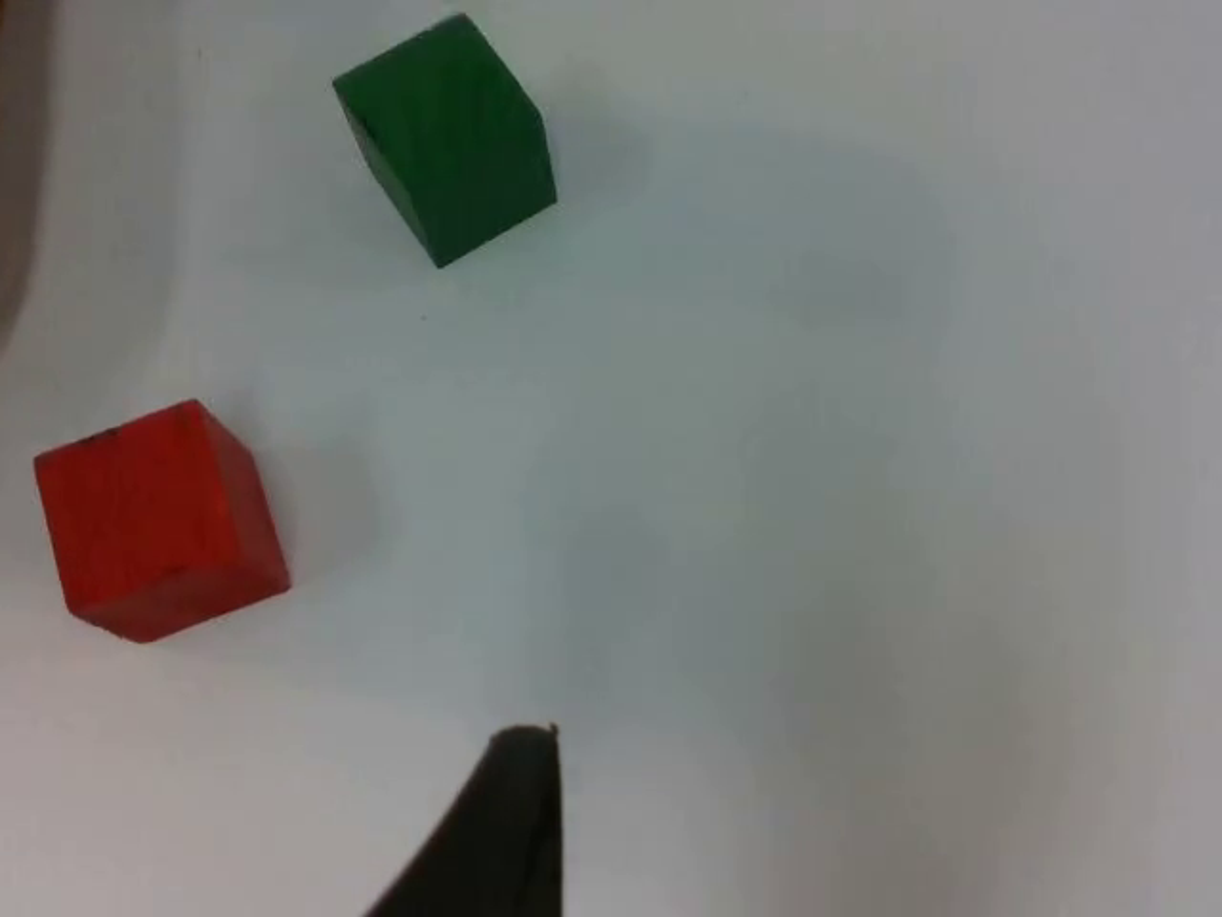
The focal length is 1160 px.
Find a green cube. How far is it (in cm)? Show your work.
Position in the image: (445, 140)
Opposite edges: (400, 45), (505, 229)
Apparent size = sqrt((505 - 400)^2 + (229 - 45)^2) = 212 px
Real size ≈ 6.6 cm
Distance from the camera = focal length * real size / apparent size = 1160 * 6.6 / 212 = 36.1 cm
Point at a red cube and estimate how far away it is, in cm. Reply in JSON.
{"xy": [155, 518], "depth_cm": 32.8}
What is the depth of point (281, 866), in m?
0.345
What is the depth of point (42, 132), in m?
0.428
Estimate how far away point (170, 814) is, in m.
0.350
